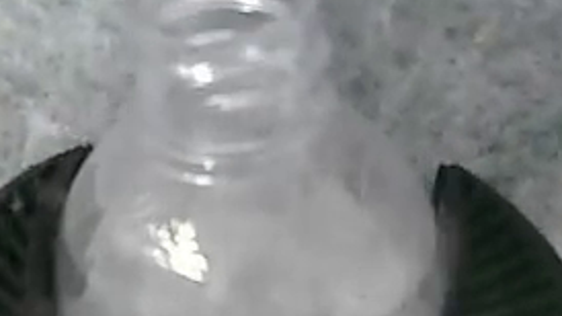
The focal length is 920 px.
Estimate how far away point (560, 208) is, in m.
0.136
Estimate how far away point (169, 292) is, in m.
0.116
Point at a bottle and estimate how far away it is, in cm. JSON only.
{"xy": [185, 195], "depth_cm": 11.7}
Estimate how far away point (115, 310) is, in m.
0.117
